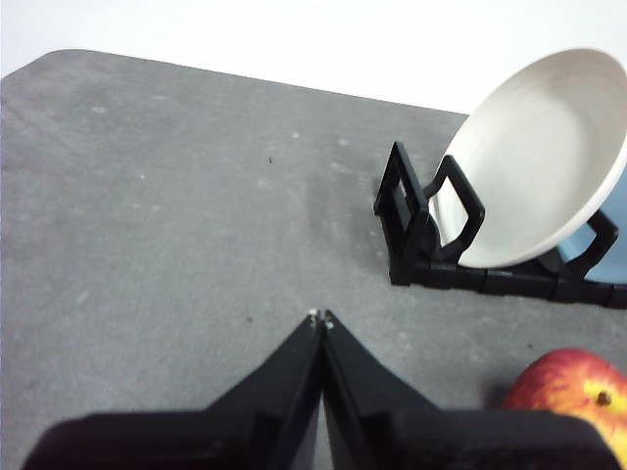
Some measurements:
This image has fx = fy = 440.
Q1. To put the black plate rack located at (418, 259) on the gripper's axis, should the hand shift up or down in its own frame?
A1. down

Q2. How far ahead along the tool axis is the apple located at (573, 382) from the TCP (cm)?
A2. 7.6 centimeters

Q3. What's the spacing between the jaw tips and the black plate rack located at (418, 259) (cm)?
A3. 26.8 centimeters

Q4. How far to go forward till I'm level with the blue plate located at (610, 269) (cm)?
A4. 24.9 centimeters

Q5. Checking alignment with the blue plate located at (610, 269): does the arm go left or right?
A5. right

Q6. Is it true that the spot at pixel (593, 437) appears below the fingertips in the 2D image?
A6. yes

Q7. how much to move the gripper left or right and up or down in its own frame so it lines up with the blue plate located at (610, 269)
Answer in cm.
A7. 25.9 centimeters to the right, then 9.7 centimeters down

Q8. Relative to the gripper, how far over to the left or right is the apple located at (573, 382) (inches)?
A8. 5.2 inches to the right

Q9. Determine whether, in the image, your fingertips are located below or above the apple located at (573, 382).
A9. above

